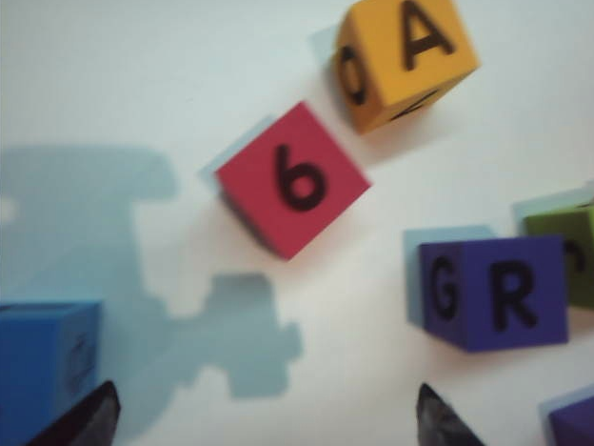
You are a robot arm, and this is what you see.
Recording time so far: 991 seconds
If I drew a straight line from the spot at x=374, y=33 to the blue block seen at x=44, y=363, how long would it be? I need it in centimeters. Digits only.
19.7

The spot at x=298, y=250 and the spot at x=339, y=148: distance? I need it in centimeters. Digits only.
4.9

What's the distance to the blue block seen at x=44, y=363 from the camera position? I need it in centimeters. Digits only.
17.3

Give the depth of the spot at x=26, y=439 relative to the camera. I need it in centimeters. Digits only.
17.0

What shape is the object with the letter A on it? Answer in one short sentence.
It is shaped like a cube.

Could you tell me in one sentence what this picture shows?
Several colourful cubes marked with black letters and numbers sit on a pale surface, with dark gripper tips at the bottom edge and bluish shadows around them.

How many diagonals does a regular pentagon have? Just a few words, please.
Five diagonals

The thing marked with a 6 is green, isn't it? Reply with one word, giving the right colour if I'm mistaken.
Red

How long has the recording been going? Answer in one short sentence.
The recording has been going for 991 seconds.

